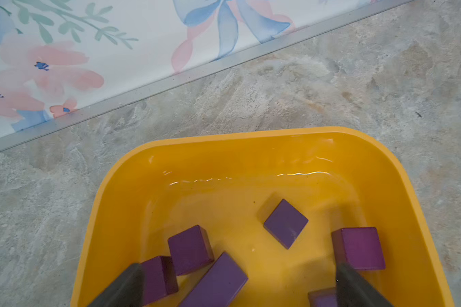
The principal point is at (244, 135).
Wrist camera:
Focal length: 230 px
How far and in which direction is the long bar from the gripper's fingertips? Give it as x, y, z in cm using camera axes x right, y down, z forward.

(-2.4, 6.6, 8.9)

